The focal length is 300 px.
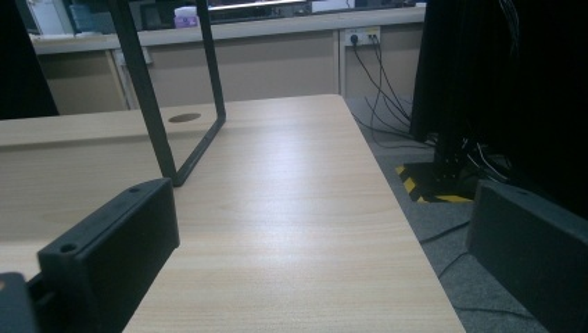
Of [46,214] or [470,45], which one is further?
[470,45]

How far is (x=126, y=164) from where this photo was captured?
1.228ft

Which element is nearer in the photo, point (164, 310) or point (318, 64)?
point (164, 310)

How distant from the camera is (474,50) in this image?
101.4cm

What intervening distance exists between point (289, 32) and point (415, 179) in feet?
3.122

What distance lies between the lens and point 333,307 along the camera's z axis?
0.537 feet

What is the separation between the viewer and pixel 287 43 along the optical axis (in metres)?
1.581

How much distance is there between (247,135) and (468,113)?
42.44 inches

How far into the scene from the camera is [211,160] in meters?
0.363

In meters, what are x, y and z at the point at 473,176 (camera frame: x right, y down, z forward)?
(0.731, 0.041, 1.222)

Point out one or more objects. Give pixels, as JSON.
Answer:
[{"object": "shelf", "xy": [149, 90]}]

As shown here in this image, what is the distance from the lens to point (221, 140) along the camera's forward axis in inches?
16.54

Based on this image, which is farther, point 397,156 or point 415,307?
point 397,156

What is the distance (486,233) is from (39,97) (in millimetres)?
1671

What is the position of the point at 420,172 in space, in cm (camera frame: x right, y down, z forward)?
(56.6, 2.6, 134.5)

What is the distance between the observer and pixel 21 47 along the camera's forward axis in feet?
3.878

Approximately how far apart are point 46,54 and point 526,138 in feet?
7.471

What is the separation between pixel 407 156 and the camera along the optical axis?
1.487 meters
